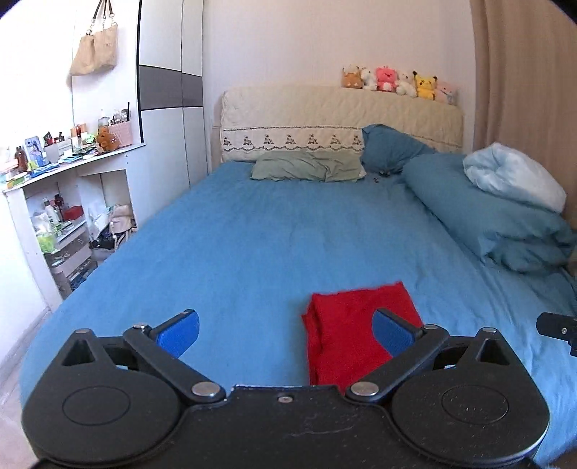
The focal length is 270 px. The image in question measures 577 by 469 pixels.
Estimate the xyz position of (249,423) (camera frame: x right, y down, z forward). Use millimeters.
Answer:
(-8, 38, 50)

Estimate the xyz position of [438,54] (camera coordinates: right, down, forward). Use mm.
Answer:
(1129, -1466, 1336)

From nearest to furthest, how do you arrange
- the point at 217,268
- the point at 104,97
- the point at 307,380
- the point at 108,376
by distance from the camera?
1. the point at 108,376
2. the point at 307,380
3. the point at 217,268
4. the point at 104,97

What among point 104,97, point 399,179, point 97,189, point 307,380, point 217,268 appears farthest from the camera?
point 399,179

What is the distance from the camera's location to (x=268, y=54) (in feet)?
4.999

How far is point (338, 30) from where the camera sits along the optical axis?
1.382 metres

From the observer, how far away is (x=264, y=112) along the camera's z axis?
165.2 cm

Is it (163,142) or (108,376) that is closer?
(108,376)

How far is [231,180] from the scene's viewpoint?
1.418 metres

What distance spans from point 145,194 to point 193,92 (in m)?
0.876

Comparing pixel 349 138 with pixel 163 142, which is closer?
pixel 163 142

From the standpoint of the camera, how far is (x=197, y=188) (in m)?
1.280

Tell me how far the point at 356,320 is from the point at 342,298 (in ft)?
0.224

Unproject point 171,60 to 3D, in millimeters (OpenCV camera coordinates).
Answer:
(-673, -1121, 1156)

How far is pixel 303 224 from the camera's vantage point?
36.56 inches

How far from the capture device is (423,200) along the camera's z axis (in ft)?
3.522

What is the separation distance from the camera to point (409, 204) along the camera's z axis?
1.103 meters

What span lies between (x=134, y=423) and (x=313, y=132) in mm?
1826

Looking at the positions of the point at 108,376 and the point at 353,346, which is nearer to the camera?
the point at 108,376

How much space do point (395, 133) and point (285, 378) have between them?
1.629m

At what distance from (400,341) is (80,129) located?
61.32 inches

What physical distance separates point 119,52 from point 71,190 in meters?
0.732

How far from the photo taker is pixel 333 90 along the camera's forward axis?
1541mm
